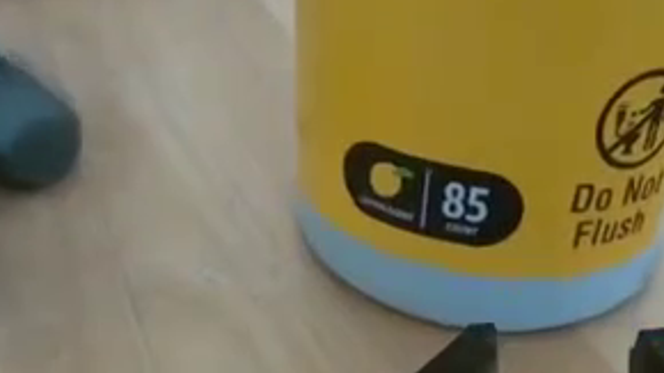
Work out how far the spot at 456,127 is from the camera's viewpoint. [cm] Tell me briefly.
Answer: Maybe 15.2 cm.
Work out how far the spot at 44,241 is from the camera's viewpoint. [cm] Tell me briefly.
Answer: Maybe 21.3 cm.
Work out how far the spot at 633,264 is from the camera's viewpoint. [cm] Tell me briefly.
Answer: Maybe 17.6 cm.
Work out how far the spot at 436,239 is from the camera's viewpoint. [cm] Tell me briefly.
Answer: Maybe 16.7 cm.
